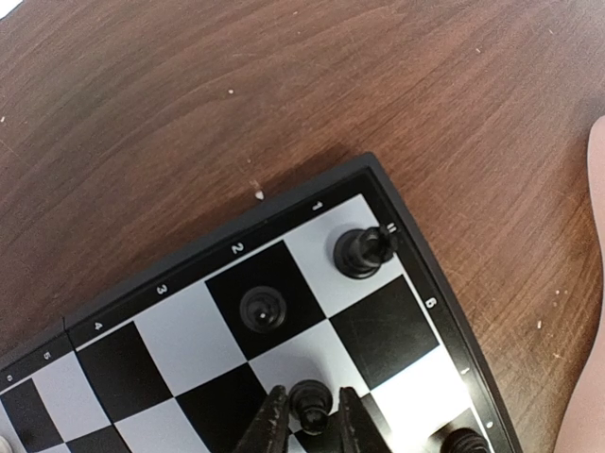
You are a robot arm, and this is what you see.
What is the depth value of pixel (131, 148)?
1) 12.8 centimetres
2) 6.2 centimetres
1
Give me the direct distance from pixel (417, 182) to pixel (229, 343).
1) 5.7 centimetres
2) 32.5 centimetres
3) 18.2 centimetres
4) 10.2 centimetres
4
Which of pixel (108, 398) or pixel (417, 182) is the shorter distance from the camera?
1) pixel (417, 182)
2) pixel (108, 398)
2
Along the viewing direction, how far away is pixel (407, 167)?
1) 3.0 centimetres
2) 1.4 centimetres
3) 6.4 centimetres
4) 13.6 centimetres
4
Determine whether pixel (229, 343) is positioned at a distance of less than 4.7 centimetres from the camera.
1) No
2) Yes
1
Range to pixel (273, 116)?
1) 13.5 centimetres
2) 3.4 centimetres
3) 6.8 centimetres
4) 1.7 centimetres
1
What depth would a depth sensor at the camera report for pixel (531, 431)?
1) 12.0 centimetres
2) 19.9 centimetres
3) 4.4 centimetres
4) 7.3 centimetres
1
